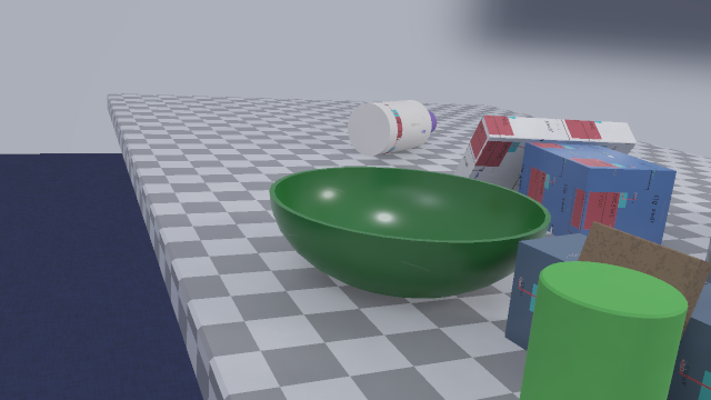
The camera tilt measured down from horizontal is 15°.
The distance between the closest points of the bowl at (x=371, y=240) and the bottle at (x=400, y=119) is 10.8 in.
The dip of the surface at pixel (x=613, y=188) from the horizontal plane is 90°.
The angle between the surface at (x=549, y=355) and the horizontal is 90°.
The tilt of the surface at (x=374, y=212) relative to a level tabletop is 45°.
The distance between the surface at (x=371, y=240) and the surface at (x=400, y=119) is 18.0 in.
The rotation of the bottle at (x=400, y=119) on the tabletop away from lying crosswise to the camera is 52°.
